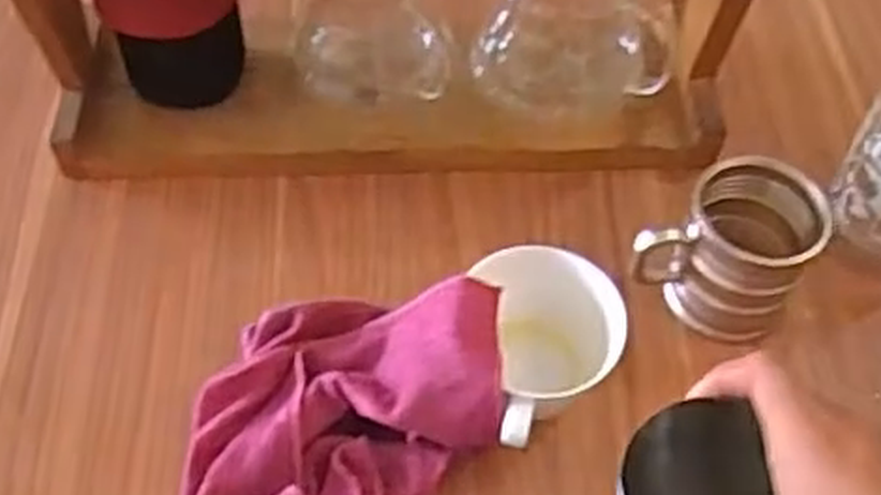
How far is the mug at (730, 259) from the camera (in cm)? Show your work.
Endpoints: (803, 172), (672, 315)
Physical span ≈ 11.3 cm
Span in pixels = √((803 - 672)² + (315 - 172)²) = 194 px
Focal length ≈ 1050 px
Depth = focal length · physical span / span in pixels = 1050 · 11.3 / 194 = 61.2 cm
